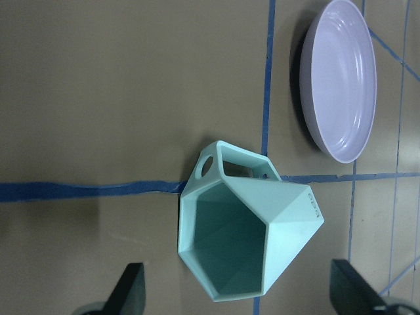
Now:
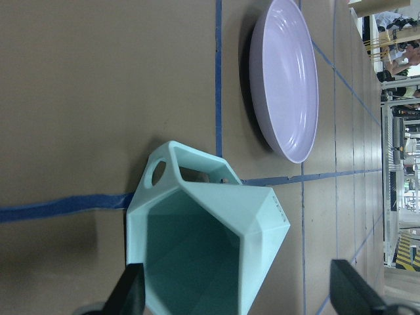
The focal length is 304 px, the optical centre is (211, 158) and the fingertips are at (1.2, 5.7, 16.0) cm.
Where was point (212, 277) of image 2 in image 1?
[248, 257]
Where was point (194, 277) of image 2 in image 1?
[234, 256]
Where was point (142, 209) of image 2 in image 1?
[192, 195]
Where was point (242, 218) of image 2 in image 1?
[272, 210]
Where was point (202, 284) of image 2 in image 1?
[238, 261]
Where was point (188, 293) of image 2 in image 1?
[227, 267]
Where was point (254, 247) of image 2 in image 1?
[280, 236]
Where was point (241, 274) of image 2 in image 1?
[265, 257]
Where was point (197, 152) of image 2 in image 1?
[241, 150]
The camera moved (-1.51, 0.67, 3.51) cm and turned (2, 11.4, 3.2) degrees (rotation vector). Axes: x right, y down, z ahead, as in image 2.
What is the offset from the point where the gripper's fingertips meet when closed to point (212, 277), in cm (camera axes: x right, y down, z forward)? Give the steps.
In image 1: (248, 257)
Lens distortion: small
With the camera's turn undone = (248, 257) rotated by (-2, -11.4, -3.2) degrees = (193, 268)
Shift in x = 193 − 212 = -19 px
Pixels from centre = 193 − 211 = -18 px
Depth = (focal length × move right − pixels from centre × move ahead) ÷ shift = (304 × (-1.51) − (-18) × 3.51) ÷ (-19) = (-459.04 − (-63.18)) ÷ (-19) = -395.86 ÷ (-19) = 20.8 cm
Right of the camera = (x − centre x) × depth ÷ focal length = (212 − 211) × 20.8 ÷ 304 = 0.1 cm
Down from the camera = (y − centre y) × depth ÷ focal length = (277 − 158) × 20.8 ÷ 304 = 8.1 cm
From the fingertips = (right, down, depth) − fingertips = (0.1, 8.1, 20.8) − (1.2, 5.7, 16.0) = (-1.1, 2.4, 4.8) cm
Between the fingers? no
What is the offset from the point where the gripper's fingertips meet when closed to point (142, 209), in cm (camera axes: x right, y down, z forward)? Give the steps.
In image 1: (192, 195)
Lens distortion: small
With the camera's turn undone = (192, 195) rotated by (-2, -11.4, -3.2) degrees = (132, 210)
Shift in x = 132 − 142 = -10 px
Pixels from centre = 132 − 211 = -79 px
Depth = (focal length × move right − pixels from centre × move ahead) ÷ shift = (304 × (-1.51) − (-79) × 3.51) ÷ (-10) = (-459.04 − (-277.29)) ÷ (-10) = -181.75 ÷ (-10) = 18.2 cm
Right of the camera = (x − centre x) × depth ÷ focal length = (142 − 211) × 18.2 ÷ 304 = -4.1 cm
Down from the camera = (y − centre y) × depth ÷ focal length = (209 − 158) × 18.2 ÷ 304 = 3.1 cm
From the fingertips = (right, down, depth) − fingertips = (-4.1, 3.1, 18.2) − (1.2, 5.7, 16.0) = (-5.3, -2.6, 2.2) cm
Between the fingers? no
